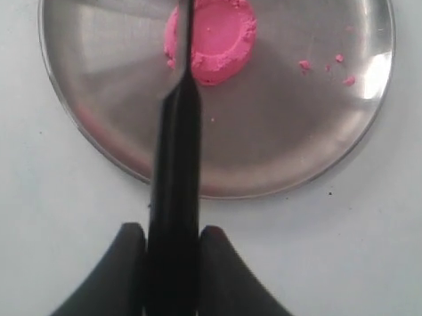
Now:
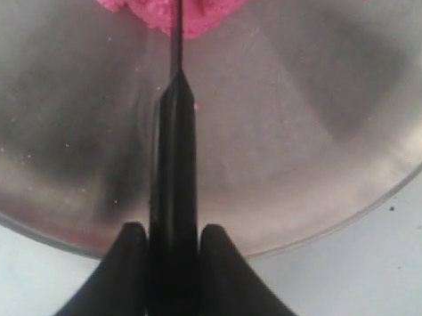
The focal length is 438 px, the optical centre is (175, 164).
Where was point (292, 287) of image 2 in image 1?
[270, 238]
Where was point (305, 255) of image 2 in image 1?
[278, 220]
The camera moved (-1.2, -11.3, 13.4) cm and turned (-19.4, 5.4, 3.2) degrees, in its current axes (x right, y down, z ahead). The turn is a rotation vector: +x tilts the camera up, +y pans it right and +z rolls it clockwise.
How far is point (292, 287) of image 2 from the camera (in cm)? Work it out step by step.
In image 1: (270, 238)
Lens distortion: small
Without the rotation = (270, 238) rotated by (19.4, -5.4, -3.2) degrees = (227, 84)
Parallax in y = 84 - 287 = -203 px
Pixels from centre = 84 - 164 = -80 px
Depth = (focal length * move down - pixels from centre * move ahead) / parallax = (438 * (-11.3) - (-80) * 13.4) / (-203) = (-4949.4 - (-1072)) / (-203) = -3877.4 / (-203) = 19.1 cm
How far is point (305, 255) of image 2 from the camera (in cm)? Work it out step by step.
In image 1: (278, 220)
Lens distortion: small
Without the rotation = (278, 220) rotated by (19.4, -5.4, -3.2) degrees = (235, 66)
Parallax in y = 66 - 255 = -189 px
Pixels from centre = 66 - 164 = -98 px
Depth = (focal length * move down - pixels from centre * move ahead) / parallax = (438 * (-11.3) - (-98) * 13.4) / (-189) = (-4949.4 - (-1313.2)) / (-189) = -3636.2 / (-189) = 19.2 cm
